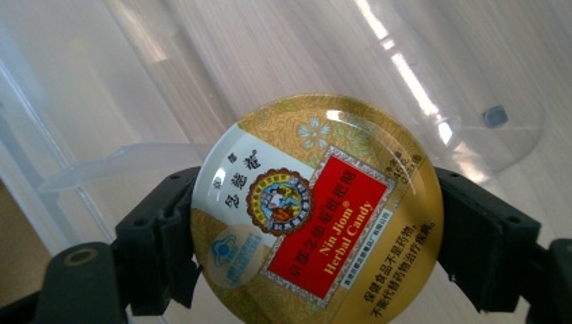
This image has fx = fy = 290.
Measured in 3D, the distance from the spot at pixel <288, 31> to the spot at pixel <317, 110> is 10.6 centimeters.
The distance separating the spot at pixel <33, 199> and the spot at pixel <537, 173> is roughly 28.9 centimeters.
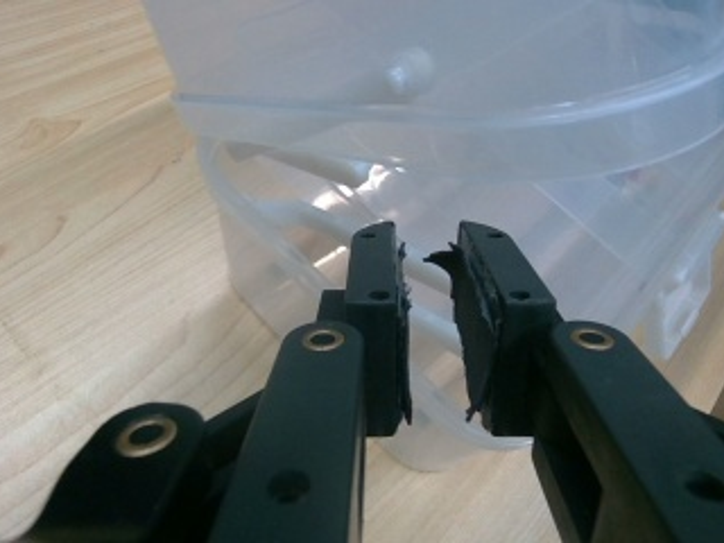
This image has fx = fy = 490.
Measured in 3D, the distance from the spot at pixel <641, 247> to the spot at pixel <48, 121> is 41.6 centimeters.
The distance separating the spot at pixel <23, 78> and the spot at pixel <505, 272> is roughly 38.0 centimeters.
